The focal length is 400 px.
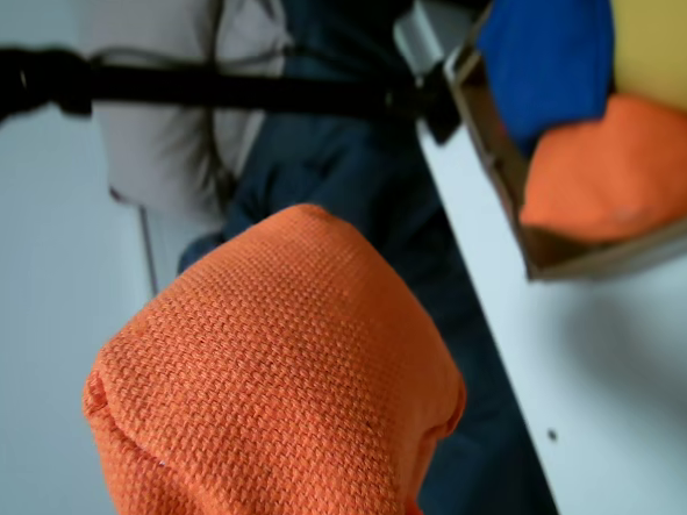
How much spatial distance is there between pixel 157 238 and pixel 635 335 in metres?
0.908

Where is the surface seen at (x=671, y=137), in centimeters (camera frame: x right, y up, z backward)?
(12.5, 4.6, -15.8)

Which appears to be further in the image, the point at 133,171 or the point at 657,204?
the point at 133,171

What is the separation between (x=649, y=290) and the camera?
0.239 metres

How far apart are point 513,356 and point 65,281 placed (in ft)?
2.870

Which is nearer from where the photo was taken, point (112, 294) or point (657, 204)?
point (657, 204)

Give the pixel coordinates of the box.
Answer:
[541, 255]

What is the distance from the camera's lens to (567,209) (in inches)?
7.28

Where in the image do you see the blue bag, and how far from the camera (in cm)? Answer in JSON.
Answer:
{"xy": [548, 52], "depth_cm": 18.0}

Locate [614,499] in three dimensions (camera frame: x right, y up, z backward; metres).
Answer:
(0.183, -0.164, -0.273)

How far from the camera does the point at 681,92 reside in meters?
0.149

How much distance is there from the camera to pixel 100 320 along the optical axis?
2.742ft

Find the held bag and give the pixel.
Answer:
(276, 388)

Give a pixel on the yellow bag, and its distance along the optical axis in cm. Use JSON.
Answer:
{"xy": [657, 40], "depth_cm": 14.5}

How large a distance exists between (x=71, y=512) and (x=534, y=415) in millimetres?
858

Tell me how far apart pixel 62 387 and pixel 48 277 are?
8.97 inches

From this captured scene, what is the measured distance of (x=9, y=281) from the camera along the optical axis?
791 mm

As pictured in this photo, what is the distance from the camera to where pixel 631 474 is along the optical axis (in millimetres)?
260

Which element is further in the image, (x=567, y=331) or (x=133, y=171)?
(x=133, y=171)

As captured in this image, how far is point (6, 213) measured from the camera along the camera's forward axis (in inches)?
32.05

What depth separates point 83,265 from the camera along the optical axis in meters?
0.848
